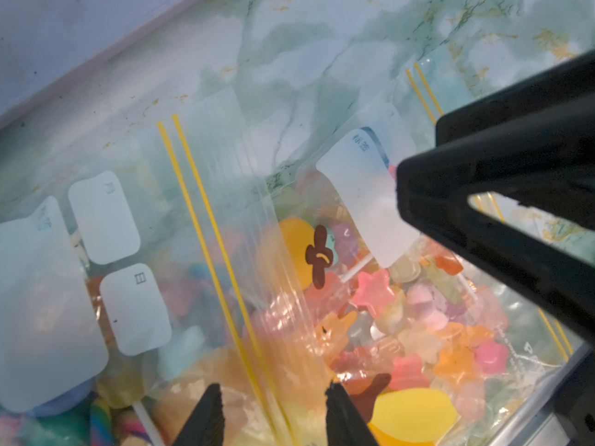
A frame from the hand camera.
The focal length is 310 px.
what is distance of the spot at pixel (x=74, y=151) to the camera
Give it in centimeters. Looks like 12.6 cm.
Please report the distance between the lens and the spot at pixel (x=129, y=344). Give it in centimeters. The spot at pixel (x=129, y=344) sits about 10.2 cm away.
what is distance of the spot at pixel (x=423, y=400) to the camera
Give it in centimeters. Roughly 14.9 cm.
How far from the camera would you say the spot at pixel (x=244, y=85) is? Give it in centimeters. 14.9 cm or so.
